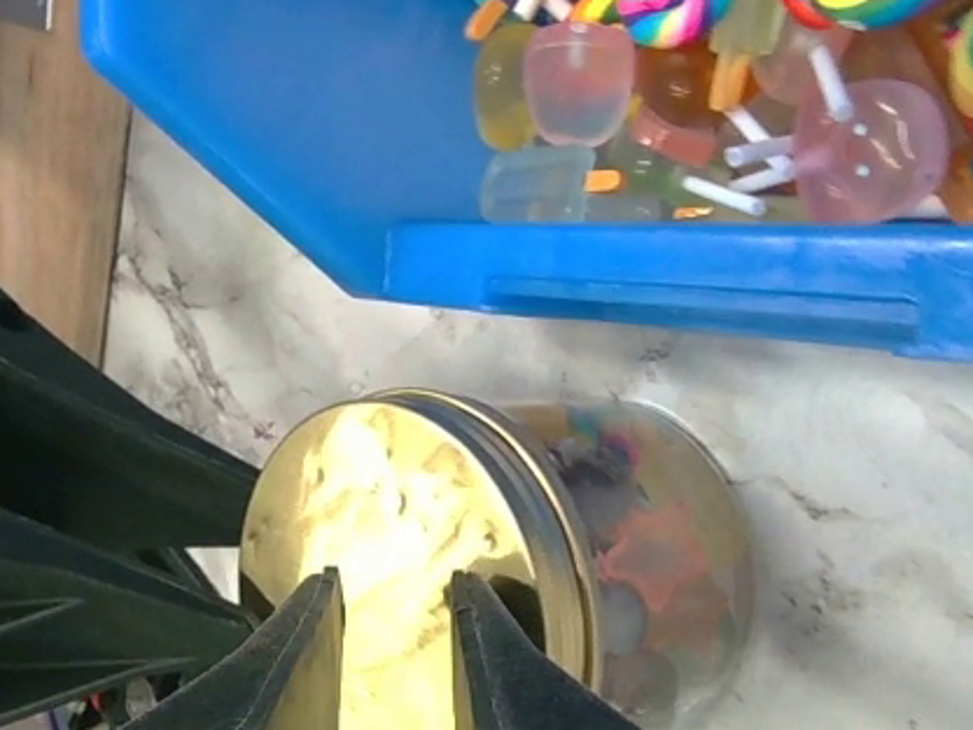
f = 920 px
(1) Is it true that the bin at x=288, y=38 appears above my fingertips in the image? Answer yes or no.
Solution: Yes.
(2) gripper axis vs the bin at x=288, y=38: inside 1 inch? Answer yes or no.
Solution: No.
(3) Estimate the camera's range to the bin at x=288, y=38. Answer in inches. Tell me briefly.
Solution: The depth is 6.1 inches.
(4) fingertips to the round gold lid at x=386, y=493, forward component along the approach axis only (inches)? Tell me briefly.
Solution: Roughly 0.8 inches ahead of the tips.
